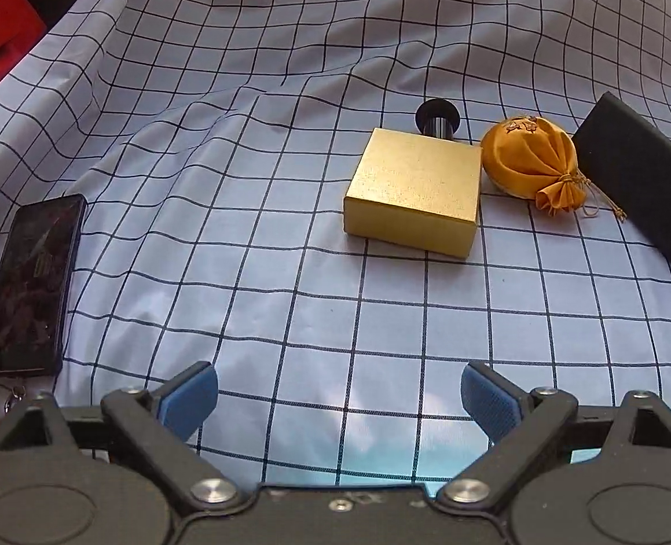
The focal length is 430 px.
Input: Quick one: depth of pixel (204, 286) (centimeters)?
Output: About 28.5 cm.
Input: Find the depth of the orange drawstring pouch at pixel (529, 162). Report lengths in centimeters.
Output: About 29.5 cm.
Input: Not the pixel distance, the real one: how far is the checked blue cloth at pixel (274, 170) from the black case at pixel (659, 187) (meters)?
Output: About 0.324 m.
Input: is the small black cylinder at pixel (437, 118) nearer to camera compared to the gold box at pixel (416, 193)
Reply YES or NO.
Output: NO.
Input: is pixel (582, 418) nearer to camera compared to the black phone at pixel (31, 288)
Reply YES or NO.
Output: YES.
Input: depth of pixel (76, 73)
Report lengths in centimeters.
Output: About 33.7 cm.
